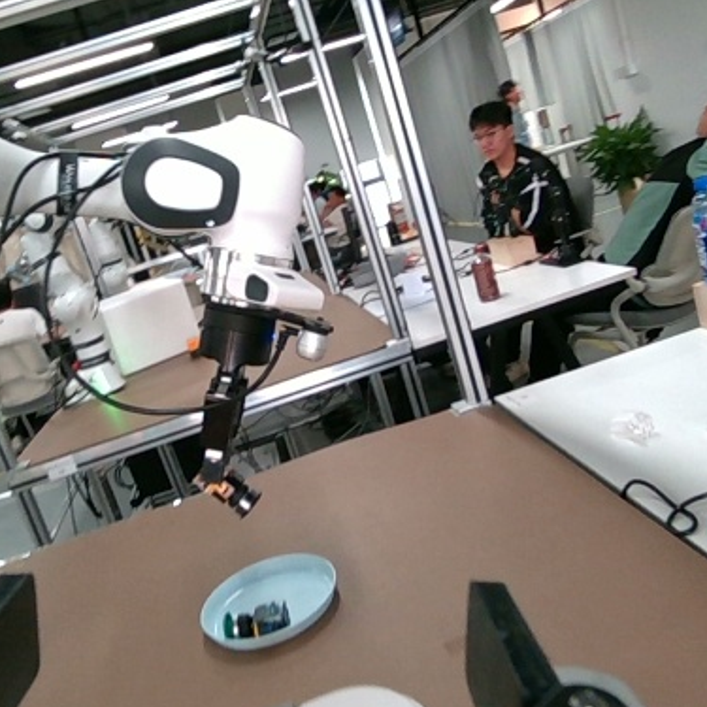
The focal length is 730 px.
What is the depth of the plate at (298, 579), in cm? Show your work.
True size: about 18.4 cm
Opposite edges: (202, 631), (334, 574)
Size in pixels = sqrt((334 - 202)^2 + (631 - 574)^2) = 144 px
Depth = focal length * true size / size in pixels = 730 * 18.4 / 144 = 93.3 cm
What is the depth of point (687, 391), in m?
1.227
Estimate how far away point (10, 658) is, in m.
0.135
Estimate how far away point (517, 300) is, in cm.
225.4
